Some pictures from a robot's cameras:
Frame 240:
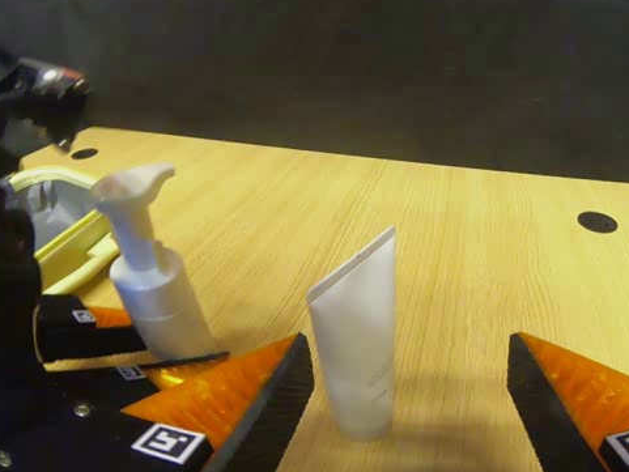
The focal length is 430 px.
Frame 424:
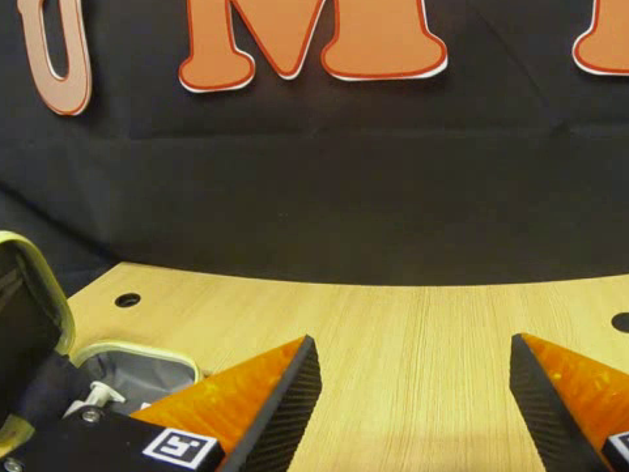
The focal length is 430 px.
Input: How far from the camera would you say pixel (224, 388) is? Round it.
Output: 13 cm.
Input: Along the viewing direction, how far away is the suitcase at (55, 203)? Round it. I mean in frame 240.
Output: 49 cm.
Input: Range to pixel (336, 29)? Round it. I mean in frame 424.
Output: 42 cm.
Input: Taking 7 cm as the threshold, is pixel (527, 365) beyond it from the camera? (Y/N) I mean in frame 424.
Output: Y.
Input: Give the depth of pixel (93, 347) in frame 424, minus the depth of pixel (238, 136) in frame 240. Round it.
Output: -16 cm.
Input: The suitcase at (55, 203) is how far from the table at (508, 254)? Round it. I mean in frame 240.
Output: 56 cm.
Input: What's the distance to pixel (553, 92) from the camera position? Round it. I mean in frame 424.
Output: 40 cm.
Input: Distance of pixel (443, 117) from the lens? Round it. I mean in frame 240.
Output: 51 cm.
